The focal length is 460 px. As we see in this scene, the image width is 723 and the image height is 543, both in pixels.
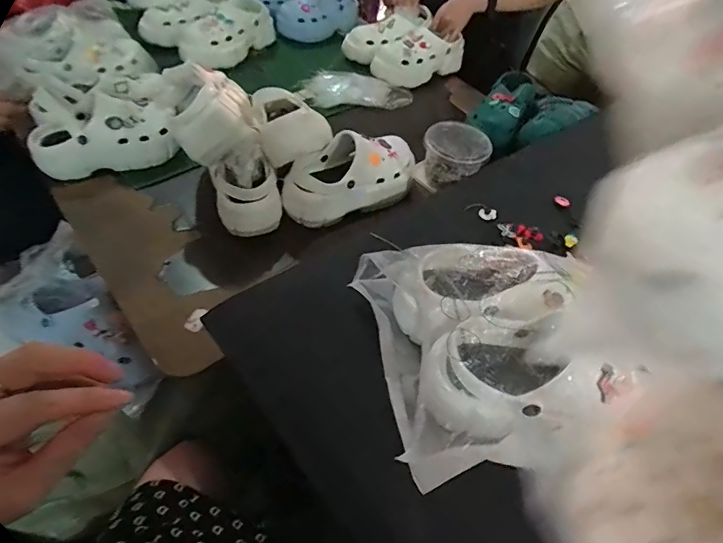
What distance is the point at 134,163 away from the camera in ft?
2.679

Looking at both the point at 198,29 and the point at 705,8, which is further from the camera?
the point at 198,29

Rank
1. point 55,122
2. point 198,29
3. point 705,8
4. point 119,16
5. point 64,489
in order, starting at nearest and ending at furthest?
1. point 705,8
2. point 64,489
3. point 55,122
4. point 198,29
5. point 119,16

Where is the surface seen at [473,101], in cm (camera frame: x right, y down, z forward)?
(27.7, -42.0, 112.9)

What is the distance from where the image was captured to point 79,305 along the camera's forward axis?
71.0 cm

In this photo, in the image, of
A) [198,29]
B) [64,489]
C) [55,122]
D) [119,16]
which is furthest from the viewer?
[119,16]

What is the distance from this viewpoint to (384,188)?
813 millimetres

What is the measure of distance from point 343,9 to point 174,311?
3.243 feet

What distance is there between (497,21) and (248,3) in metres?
0.604

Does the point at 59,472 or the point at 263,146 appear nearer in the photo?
the point at 59,472

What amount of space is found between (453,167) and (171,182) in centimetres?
50.7

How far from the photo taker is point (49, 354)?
259 millimetres

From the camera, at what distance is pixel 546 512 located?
1.055 feet

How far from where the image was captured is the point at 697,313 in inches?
7.98

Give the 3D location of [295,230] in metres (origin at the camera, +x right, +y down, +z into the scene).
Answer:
(-0.120, -0.075, 0.837)

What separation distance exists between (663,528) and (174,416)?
627mm

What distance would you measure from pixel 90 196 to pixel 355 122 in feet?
1.912

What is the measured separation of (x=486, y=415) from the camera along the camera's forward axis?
1.393 feet

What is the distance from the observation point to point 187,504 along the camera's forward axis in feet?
1.991

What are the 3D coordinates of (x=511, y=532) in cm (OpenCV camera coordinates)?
(19.7, 34.2, 60.1)

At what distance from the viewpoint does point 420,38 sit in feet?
3.615

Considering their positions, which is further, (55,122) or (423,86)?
(423,86)

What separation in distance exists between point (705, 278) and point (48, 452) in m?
0.334
